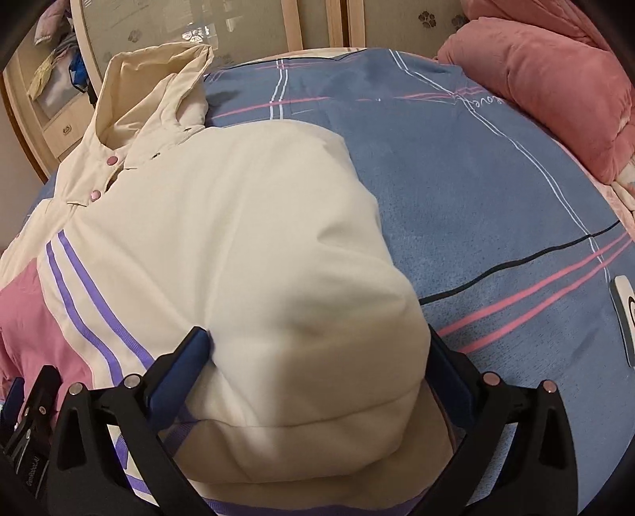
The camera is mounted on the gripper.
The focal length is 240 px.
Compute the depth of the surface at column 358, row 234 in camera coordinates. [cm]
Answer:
9.1
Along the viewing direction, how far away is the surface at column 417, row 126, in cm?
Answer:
24.6
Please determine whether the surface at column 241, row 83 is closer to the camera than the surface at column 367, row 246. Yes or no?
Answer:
No
